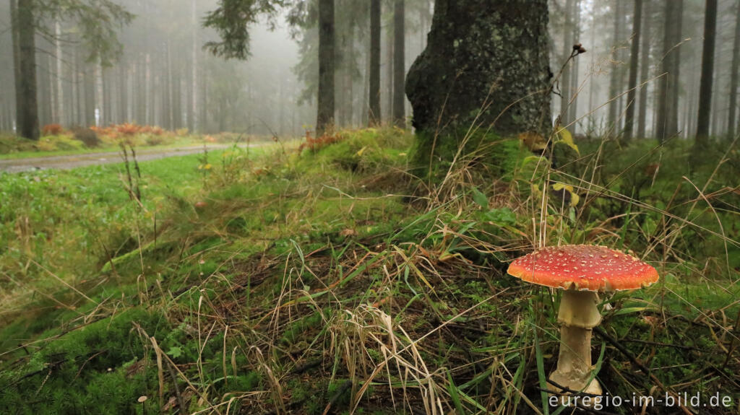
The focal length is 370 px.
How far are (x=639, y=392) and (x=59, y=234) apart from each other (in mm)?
6607

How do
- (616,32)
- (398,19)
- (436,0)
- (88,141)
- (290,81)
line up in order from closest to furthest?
(436,0), (398,19), (88,141), (616,32), (290,81)

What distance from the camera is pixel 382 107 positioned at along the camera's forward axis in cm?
2889

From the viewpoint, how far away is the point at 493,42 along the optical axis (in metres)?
3.02

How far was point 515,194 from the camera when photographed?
8.24 ft

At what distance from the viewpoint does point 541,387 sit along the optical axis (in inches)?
41.1

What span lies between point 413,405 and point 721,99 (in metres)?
56.4

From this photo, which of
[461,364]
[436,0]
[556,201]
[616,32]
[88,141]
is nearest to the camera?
[461,364]

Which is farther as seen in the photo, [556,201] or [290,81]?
[290,81]

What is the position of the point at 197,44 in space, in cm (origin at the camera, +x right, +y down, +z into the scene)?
(-2155, -2043, 4672)

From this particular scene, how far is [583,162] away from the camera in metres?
3.58

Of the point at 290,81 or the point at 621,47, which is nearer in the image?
the point at 621,47

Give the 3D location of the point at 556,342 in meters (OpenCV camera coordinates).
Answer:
(0.67, 0.48, 1.33)

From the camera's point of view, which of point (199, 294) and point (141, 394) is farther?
point (199, 294)

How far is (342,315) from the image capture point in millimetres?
1372

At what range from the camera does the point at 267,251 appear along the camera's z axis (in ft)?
7.66

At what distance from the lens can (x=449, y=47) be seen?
3.17m

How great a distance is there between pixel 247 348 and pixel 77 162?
12.3 metres

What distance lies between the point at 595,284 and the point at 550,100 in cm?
187

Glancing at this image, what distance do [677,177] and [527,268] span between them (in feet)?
16.3

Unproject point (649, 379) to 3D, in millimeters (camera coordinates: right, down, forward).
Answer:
(901, 557, 1205)

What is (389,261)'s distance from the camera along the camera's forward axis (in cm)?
179

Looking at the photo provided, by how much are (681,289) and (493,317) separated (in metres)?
0.87
